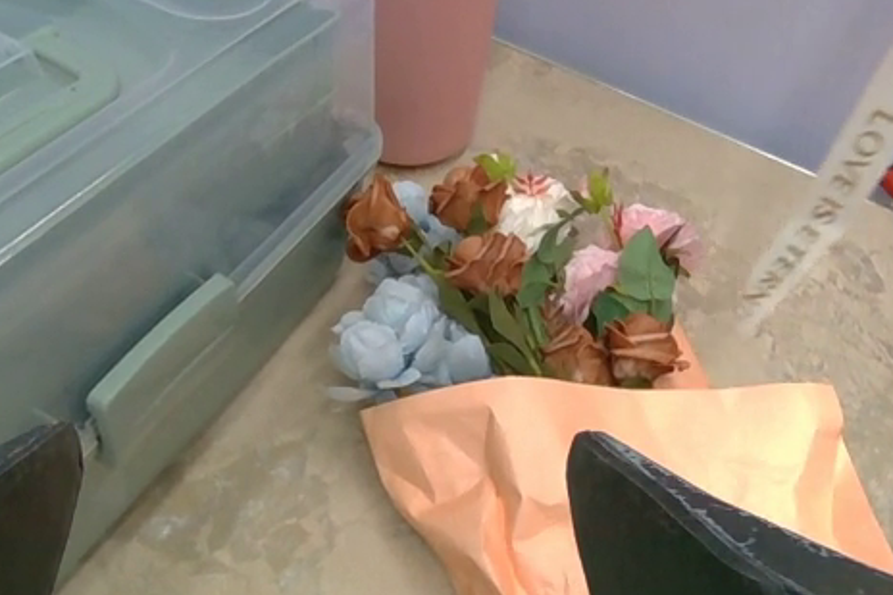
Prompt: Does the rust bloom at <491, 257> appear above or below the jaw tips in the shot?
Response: above

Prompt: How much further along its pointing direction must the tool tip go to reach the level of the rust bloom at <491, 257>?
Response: 9.7 in

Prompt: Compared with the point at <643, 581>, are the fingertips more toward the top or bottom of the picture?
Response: top

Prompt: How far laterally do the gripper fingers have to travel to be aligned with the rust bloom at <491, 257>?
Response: 3.1 in to the right

